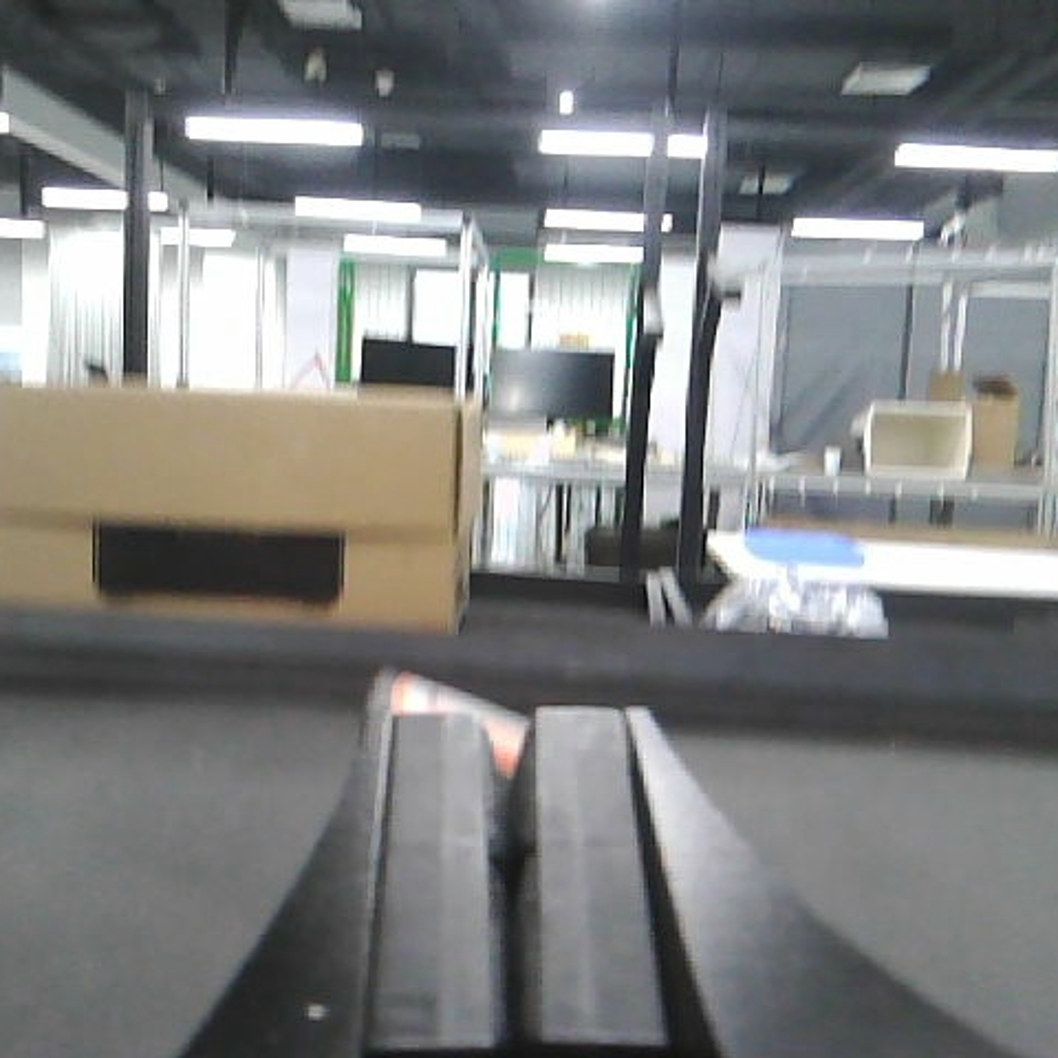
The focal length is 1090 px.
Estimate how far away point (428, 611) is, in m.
1.09
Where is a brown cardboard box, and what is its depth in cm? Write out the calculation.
Position in the image: (371, 474)
Opposite edges: (221, 617), (232, 392)
Span in pixels = √((232 - 221)² + (617 - 392)²) = 225 px
Physical span ≈ 22.9 cm
Depth = focal length × physical span / span in pixels = 1090 × 22.9 / 225 = 110.9 cm
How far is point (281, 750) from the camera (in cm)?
93.0
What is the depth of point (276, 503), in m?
1.08
